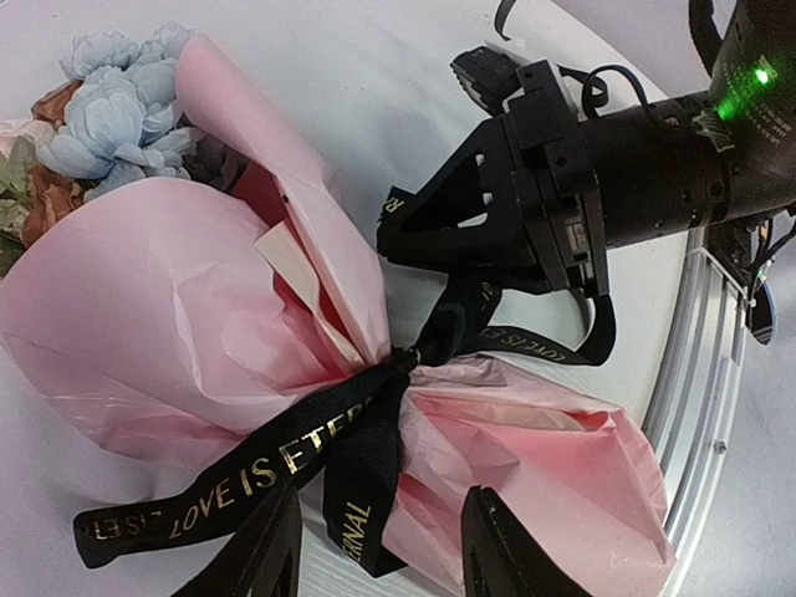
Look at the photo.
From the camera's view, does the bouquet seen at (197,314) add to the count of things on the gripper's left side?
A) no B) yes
B) yes
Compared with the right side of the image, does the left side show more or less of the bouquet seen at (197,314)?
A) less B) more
B) more
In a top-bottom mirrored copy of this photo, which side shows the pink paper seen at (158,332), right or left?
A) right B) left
B) left
